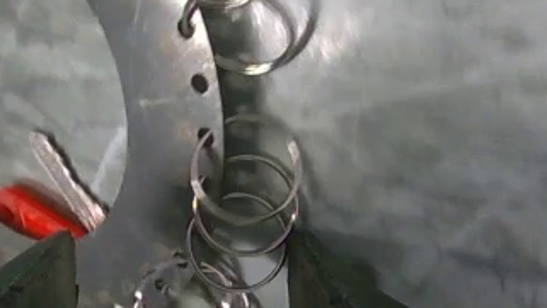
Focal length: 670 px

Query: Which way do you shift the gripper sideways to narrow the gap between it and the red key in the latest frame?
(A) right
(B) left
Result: (B) left
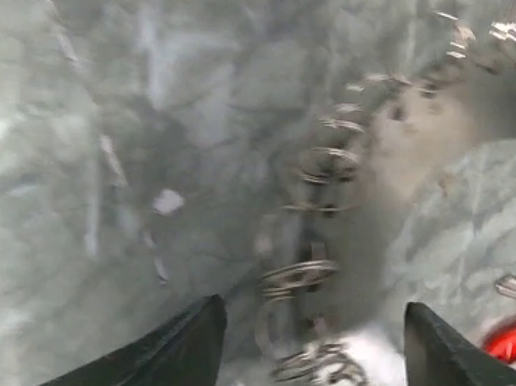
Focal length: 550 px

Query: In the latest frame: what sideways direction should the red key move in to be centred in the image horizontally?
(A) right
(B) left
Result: (B) left
